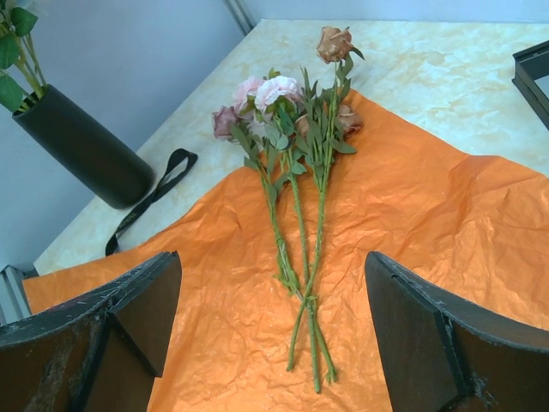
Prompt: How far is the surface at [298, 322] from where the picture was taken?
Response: 382 mm.

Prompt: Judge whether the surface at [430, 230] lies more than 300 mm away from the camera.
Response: Yes.

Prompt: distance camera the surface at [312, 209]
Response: 466 mm.

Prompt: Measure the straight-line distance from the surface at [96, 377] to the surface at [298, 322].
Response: 318 mm.

